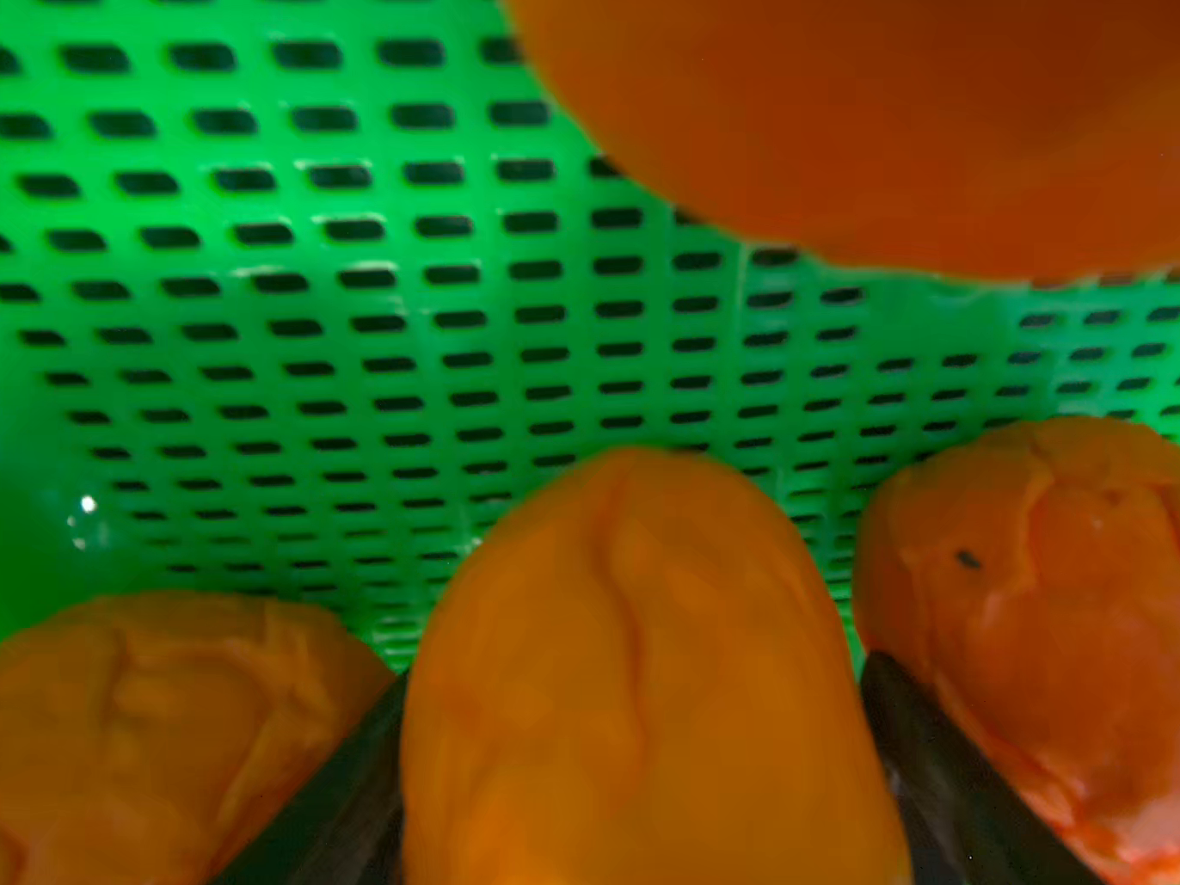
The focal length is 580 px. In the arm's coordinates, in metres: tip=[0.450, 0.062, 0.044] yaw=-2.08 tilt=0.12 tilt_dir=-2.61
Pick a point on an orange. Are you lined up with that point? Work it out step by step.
Orange: at (638, 757)
Where the gripper would land: (626, 566)
Error right in the picture ≈ -0.003 m
Error up in the picture ≈ 0.027 m (measured parallel to the ground, though from here the point appears below the landing spot)
Picture right, in the arm's axes = (cos(yaw), sin(yaw)) = (cos(-2.08), sin(-2.08)) = (-0.487, -0.873)
Picture up, in the arm's axes = (-sin(yaw), cos(yaw)) = (0.873, -0.487)
Move = error right × picture right + error up × picture up = -0.003 × (-0.487, -0.873) + 0.027 × (0.873, -0.487) = (0.025, -0.011) m
New position = tip + move = (0.450, 0.062) + (0.025, -0.011) = (0.475, 0.051) m
Distance to move = √(0.025² + (-0.011)²) = 0.027 m
Lined up (within 0.02 m)? 0.027 ≥ 0.02, so no
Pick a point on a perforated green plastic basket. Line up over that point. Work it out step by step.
Perforated green plastic basket: at (242, 287)
Where the gripper would land: (626, 566)
Error right in the picture ≈ -0.055 m
Error up in the picture ≈ 0.060 m
Picture right, in the arm's axes = (cos(yaw), sin(yaw)) = (cos(-2.08), sin(-2.08)) = (-0.487, -0.873)
Picture up, in the arm's axes = (-sin(yaw), cos(yaw)) = (0.873, -0.487)
Move = error right × picture right + error up × picture up = -0.055 × (-0.487, -0.873) + 0.060 × (0.873, -0.487) = (0.079, 0.019) m
New position = tip + move = (0.450, 0.062) + (0.079, 0.019) = (0.529, 0.081) m
Distance to move = √(0.079² + 0.019²) = 0.081 m
Lined up before moving (within 0.02 m)? 0.081 ≥ 0.02, so no
